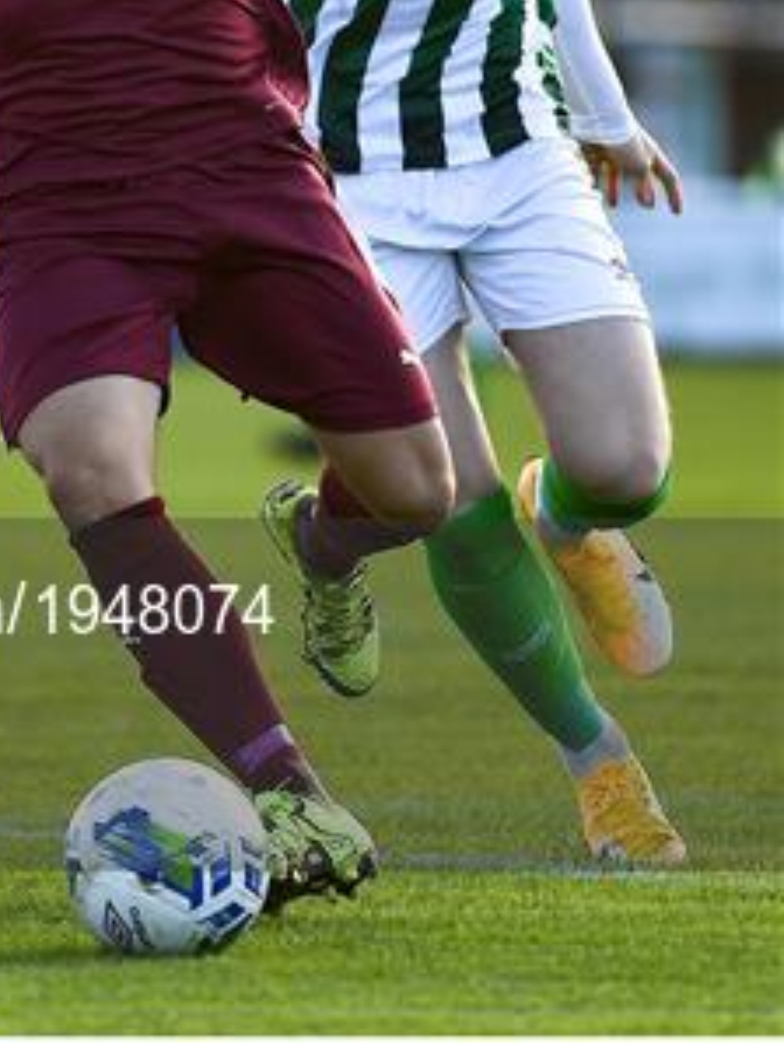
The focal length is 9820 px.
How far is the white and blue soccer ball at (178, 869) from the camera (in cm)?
1496.9
